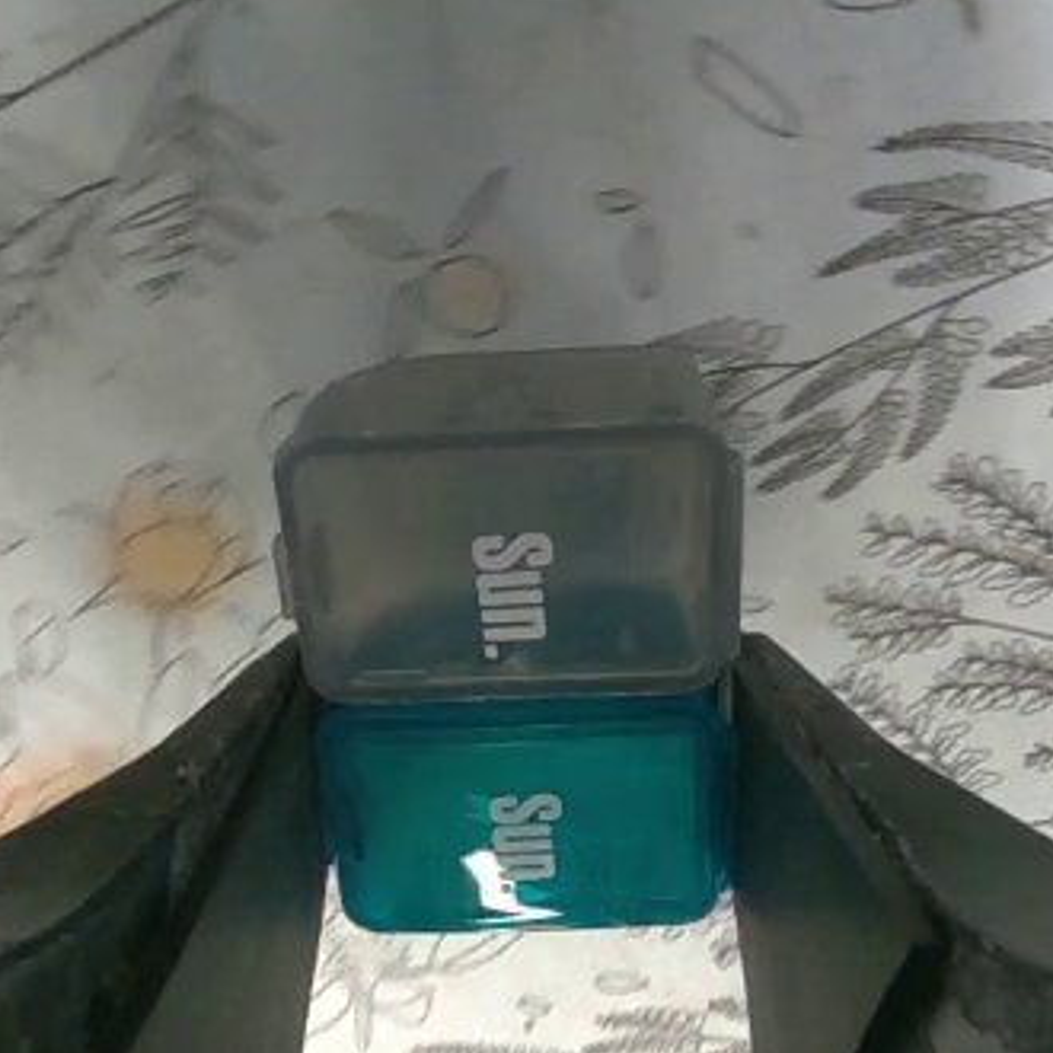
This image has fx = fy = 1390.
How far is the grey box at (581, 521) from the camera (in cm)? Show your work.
True size ≈ 3.9 cm
Opposite edges: (283, 532), (743, 516)
Apparent size = sqrt((743 - 283)^2 + (532 - 516)^2) = 460 px
Depth = focal length * true size / apparent size = 1390 * 3.9 / 460 = 11.8 cm
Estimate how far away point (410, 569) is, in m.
0.117
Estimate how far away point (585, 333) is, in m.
0.146
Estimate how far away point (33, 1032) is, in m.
0.060
